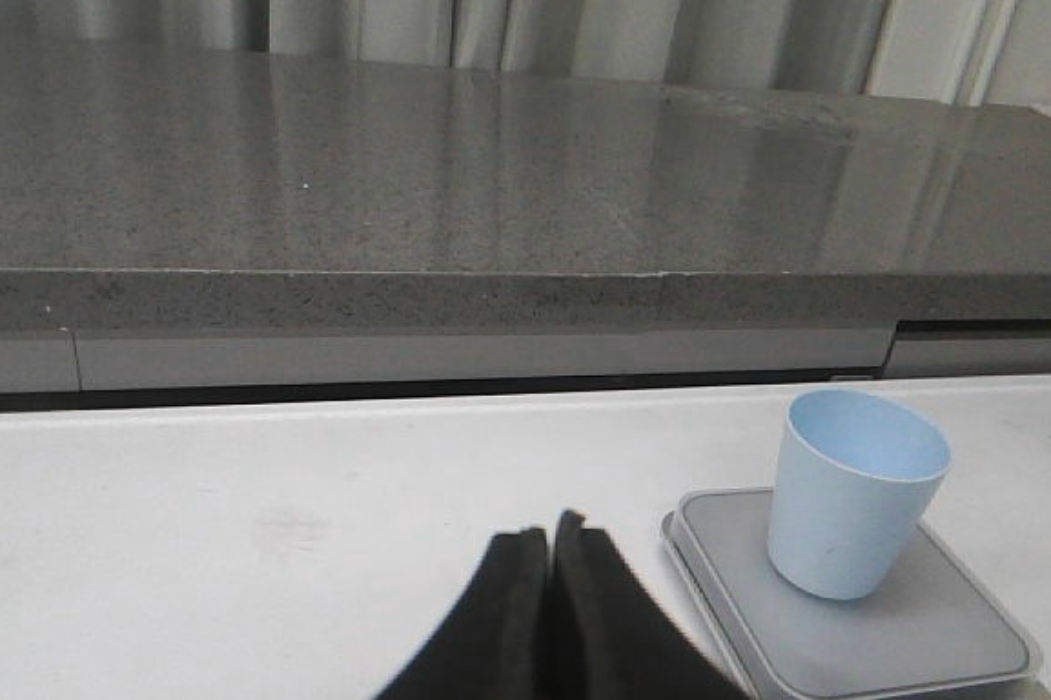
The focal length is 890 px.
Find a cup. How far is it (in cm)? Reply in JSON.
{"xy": [844, 469], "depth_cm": 39.0}
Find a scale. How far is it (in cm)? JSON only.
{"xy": [908, 679], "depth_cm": 40.2}
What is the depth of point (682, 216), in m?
0.730
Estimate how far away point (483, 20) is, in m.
1.104
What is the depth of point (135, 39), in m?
1.044
